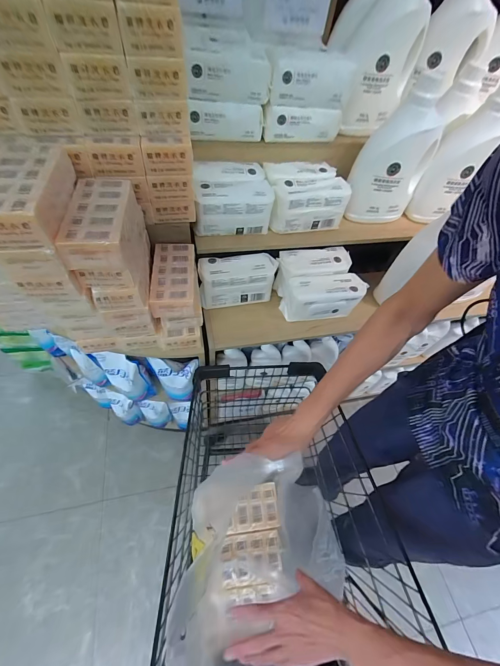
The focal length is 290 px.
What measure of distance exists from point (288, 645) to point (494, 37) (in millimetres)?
1398

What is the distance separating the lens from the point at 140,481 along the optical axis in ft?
3.78

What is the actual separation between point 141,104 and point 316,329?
0.58m

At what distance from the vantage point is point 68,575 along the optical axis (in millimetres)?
987

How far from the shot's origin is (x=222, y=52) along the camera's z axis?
0.58 meters

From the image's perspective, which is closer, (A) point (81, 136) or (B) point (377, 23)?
(A) point (81, 136)

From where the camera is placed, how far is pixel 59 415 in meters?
1.28

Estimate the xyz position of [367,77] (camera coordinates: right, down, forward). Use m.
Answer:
(0.280, -0.610, 0.691)

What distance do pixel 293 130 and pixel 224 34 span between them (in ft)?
0.78

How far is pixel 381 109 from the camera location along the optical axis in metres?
0.76

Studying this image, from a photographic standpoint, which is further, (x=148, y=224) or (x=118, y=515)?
(x=118, y=515)

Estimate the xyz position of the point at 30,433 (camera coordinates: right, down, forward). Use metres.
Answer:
(-0.939, 0.429, 1.238)

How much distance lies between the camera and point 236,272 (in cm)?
70.0

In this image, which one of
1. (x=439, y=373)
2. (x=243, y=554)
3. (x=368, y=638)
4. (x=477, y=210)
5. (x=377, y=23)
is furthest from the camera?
(x=377, y=23)

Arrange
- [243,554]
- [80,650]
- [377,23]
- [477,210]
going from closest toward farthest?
[477,210] → [243,554] → [377,23] → [80,650]

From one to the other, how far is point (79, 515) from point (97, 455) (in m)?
0.21

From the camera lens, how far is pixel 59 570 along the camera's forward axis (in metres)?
0.99

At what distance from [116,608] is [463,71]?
1.85 meters

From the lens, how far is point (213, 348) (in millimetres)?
700

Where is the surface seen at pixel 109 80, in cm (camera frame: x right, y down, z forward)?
(-21.4, -38.5, 44.1)

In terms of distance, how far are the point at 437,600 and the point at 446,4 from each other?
182.2 cm

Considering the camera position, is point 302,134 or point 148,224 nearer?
point 148,224

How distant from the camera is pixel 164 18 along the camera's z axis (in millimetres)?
416
